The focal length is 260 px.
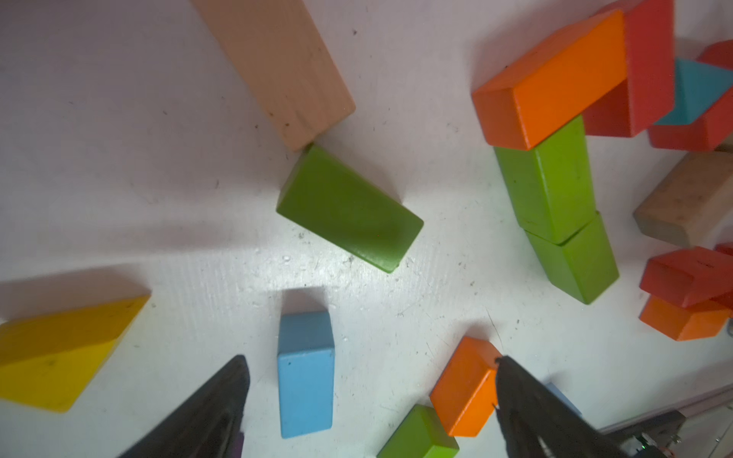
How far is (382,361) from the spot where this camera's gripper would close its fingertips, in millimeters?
94

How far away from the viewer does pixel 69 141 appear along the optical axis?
0.325 ft

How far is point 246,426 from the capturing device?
168mm

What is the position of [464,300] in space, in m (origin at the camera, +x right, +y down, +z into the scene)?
(0.067, 0.049, 0.180)

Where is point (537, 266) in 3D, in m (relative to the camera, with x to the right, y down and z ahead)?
(0.124, 0.028, 0.188)

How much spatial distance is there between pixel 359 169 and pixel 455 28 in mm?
77

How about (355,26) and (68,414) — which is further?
(68,414)

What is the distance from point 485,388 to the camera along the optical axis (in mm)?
173

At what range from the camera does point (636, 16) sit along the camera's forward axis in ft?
0.376

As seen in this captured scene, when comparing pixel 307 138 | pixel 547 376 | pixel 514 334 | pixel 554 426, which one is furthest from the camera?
pixel 547 376

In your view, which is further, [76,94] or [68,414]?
[68,414]

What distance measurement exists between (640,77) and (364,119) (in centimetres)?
13.6

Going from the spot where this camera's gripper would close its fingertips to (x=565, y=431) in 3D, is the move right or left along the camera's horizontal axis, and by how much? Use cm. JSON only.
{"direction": "right", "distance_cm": 4.8}

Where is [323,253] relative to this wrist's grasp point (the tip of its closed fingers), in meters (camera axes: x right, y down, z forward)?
(-0.024, -0.035, 0.047)

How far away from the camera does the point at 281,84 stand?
87 mm

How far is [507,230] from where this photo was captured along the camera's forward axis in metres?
0.170

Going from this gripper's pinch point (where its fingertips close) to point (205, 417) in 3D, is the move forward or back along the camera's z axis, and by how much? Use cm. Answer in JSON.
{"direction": "back", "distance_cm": 2.4}

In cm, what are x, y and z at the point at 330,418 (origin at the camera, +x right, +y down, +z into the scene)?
(-2.1, 10.2, 14.5)

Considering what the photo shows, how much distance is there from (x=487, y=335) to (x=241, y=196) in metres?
0.195

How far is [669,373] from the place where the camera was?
0.306 metres

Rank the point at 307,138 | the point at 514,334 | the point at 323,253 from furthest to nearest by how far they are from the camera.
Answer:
1. the point at 514,334
2. the point at 323,253
3. the point at 307,138

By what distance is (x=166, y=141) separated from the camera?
0.351 ft

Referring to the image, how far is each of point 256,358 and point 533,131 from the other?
0.611 feet

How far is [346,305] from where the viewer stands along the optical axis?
0.514 feet

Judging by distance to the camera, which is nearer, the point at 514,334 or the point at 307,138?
the point at 307,138

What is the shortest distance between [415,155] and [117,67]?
0.418 ft

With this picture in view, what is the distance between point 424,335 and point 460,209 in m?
0.088
